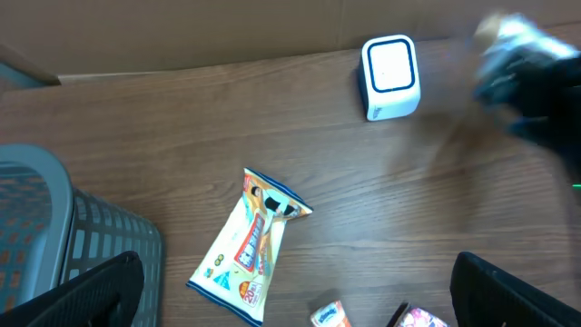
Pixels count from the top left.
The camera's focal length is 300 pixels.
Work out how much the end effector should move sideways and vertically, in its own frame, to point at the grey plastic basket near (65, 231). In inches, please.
The alignment correction needed for the grey plastic basket near (65, 231) in gripper coordinates is 7.5in left and 3.5in down.
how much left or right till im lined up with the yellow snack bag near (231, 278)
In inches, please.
3.8in left to line up with the yellow snack bag near (231, 278).
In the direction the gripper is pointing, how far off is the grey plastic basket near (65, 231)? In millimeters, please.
About 126mm, forward only.
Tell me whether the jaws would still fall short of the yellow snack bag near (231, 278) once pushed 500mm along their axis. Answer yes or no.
no
